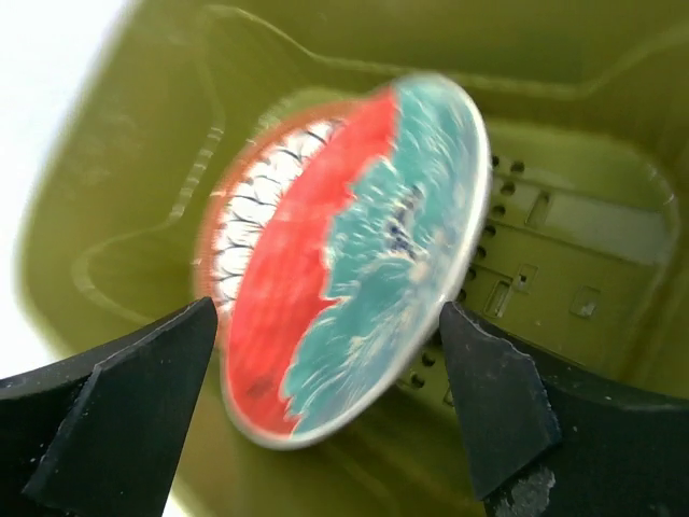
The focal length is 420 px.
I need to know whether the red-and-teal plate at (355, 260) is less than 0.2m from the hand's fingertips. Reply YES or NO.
YES
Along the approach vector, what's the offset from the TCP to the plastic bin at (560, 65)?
about 0.140m
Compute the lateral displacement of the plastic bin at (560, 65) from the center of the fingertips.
right: 0.119m
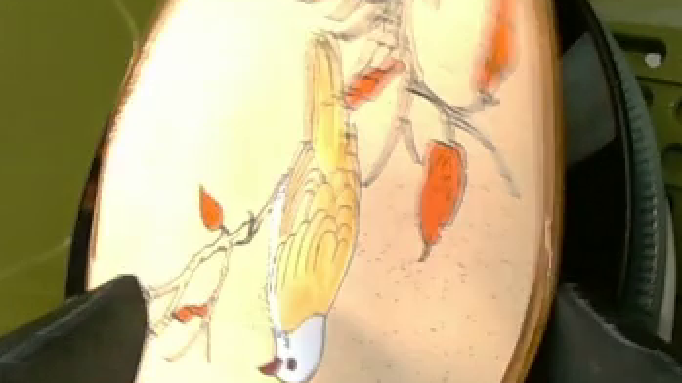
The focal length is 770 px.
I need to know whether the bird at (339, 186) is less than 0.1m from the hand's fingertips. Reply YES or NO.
YES
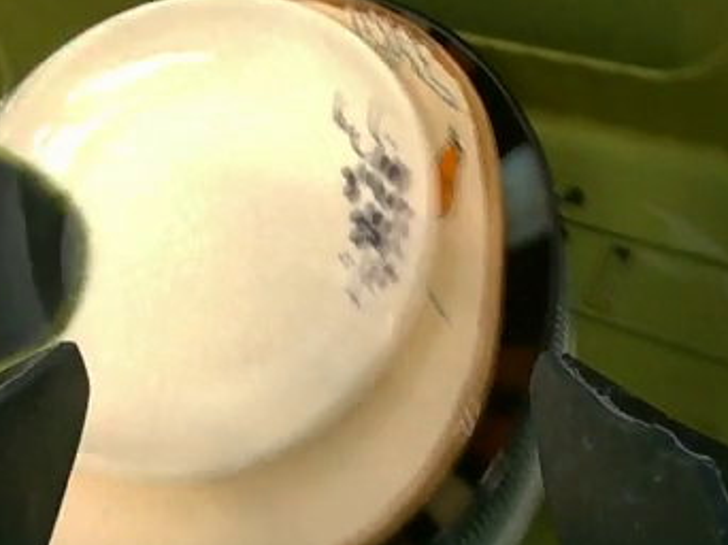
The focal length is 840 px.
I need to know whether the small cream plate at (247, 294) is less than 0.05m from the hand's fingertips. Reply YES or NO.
NO
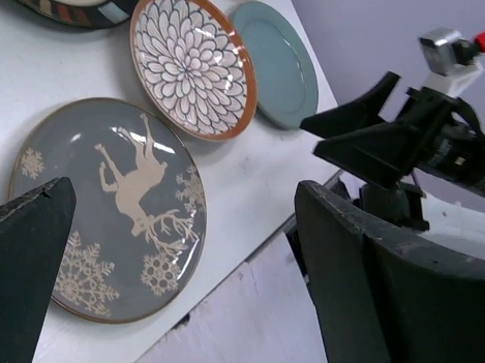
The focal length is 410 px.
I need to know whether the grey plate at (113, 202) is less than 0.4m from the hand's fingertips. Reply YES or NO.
YES
